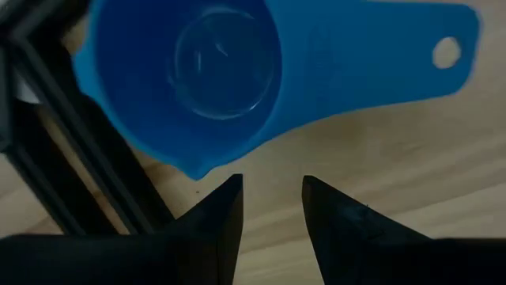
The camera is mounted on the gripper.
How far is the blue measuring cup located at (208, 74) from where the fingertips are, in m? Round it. Estimated at 0.07 meters.
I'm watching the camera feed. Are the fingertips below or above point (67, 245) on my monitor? In the 2D image, the fingertips are above point (67, 245).
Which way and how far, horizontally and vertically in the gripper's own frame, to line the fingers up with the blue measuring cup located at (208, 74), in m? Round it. You'd move 0.03 meters to the left and 0.04 meters up.
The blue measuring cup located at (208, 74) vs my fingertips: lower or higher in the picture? In the picture, the blue measuring cup located at (208, 74) appears higher than the fingertips.
